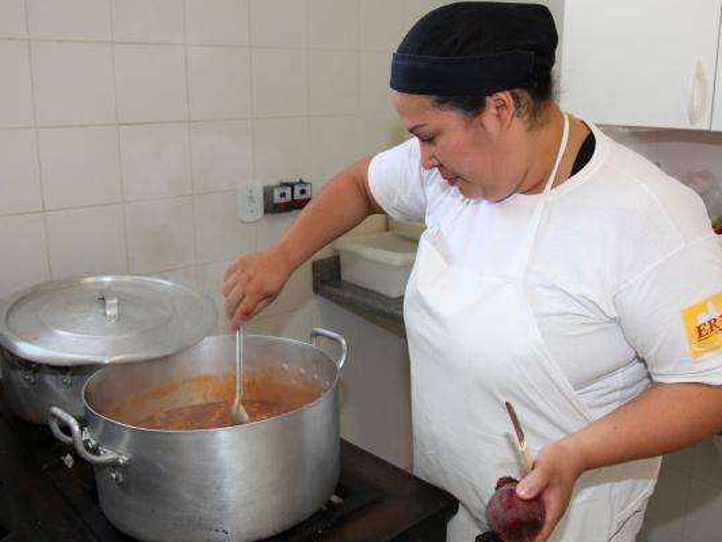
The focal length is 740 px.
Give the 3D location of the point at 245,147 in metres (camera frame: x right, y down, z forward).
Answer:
(-0.27, -0.30, 1.77)

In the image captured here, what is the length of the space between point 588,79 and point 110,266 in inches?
46.9

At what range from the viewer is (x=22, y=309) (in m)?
1.24

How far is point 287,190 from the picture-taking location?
1.84 metres

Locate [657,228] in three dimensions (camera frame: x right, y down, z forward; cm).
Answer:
(36, -5, 89)

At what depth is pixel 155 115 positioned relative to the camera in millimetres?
1597

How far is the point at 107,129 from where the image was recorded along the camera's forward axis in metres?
1.54

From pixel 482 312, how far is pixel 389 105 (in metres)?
1.16

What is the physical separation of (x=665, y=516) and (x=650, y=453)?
4.75 feet

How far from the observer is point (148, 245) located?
1649 mm

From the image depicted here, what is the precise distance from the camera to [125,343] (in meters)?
1.16

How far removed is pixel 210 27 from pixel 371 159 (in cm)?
57

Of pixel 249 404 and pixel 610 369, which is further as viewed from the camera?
pixel 249 404

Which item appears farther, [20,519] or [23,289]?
[23,289]

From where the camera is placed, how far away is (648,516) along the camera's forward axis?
2149mm

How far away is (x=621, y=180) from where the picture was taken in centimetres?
94

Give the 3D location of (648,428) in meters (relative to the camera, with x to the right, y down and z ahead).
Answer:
(0.34, 0.18, 0.86)

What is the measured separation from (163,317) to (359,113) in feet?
3.11

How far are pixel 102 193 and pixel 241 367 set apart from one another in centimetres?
58

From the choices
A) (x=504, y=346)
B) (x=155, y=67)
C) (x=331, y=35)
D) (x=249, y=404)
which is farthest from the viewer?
(x=331, y=35)

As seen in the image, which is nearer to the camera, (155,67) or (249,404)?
(249,404)

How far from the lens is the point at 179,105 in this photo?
1.63 meters

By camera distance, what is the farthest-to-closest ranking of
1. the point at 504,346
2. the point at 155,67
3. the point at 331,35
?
the point at 331,35 > the point at 155,67 > the point at 504,346
